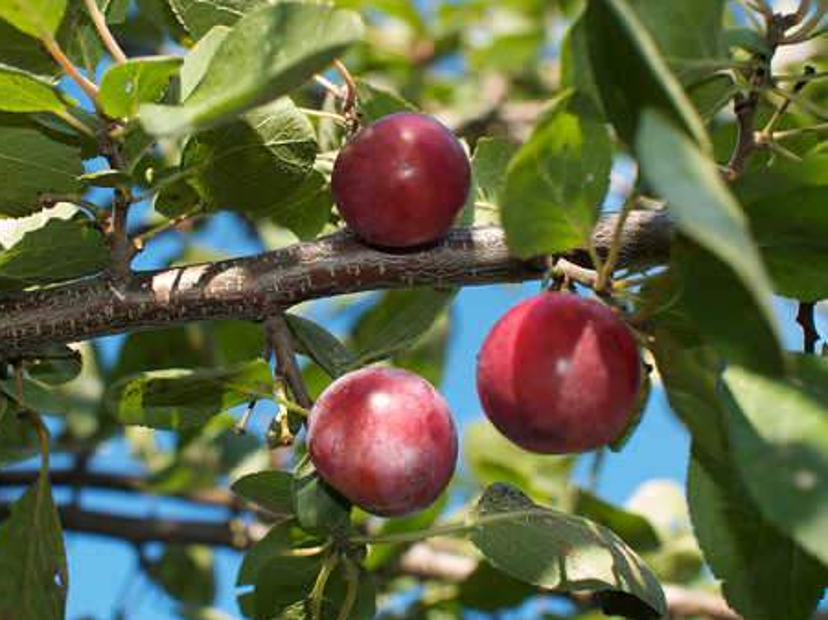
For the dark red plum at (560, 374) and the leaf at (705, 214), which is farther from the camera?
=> dark red plum
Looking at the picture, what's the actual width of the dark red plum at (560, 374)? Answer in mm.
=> 31
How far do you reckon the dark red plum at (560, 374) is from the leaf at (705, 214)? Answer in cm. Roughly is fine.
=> 8
